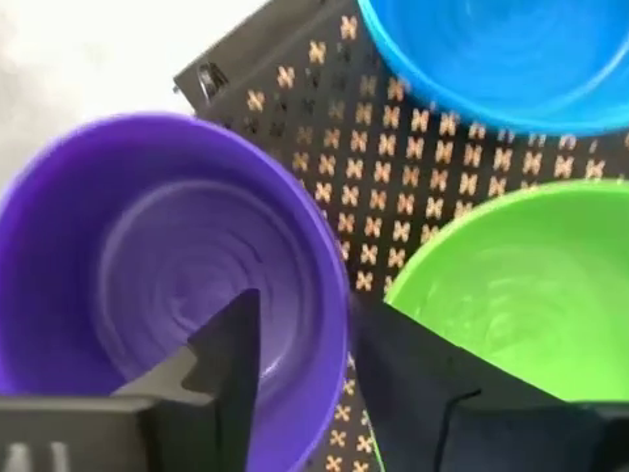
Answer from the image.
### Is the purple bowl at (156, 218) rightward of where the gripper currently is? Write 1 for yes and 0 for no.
0

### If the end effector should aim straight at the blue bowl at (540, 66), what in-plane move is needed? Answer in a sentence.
Lining the jaws up with the blue bowl at (540, 66) requires a translation of 8.8 cm right and 6.3 cm up.

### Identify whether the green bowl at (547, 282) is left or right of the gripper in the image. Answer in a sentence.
Horizontally, the green bowl at (547, 282) is offset from the gripper to the right.

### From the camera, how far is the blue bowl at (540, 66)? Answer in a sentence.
The blue bowl at (540, 66) appears at a camera distance of 15.5 cm.

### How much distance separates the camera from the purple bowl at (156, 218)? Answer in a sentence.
The distance from the camera to the purple bowl at (156, 218) comes out to 15.5 cm.

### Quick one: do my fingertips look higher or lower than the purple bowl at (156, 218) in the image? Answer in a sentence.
In the image, the fingertips appear lower than the purple bowl at (156, 218).

